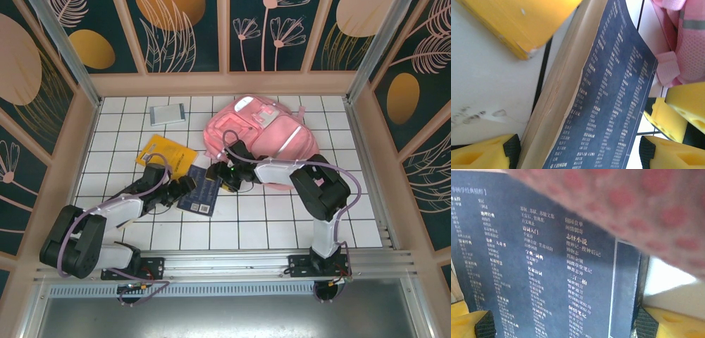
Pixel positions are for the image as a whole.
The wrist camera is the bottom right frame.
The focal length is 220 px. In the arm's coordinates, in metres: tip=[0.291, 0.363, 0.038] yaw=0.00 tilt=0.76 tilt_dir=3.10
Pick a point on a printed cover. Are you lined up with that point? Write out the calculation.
Printed cover: pixel (548, 270)
Spot straight below the gripper: (585, 304)
Gap right in the image ≈ -0.022 m
Gap up in the image ≈ 0.010 m
Image right, in the arm's axes = (cos(yaw), sin(yaw)) = (cos(0.00), sin(0.00)) = (1.000, 0.000)
Image up, in the arm's axes = (-sin(yaw), cos(yaw)) = (0.000, 1.000)
Move = gap right × image right + gap up × image up = -0.022 × (1.000, 0.000) + 0.010 × (0.000, 1.000) = (-0.022, 0.010) m
Target = tip + move = (0.291, 0.363) + (-0.022, 0.010) = (0.269, 0.373) m
Distance to move = √((-0.022)² + 0.010²) = 0.024 m
Lined up (within 0.02 m)? 0.024 ≥ 0.02, so no
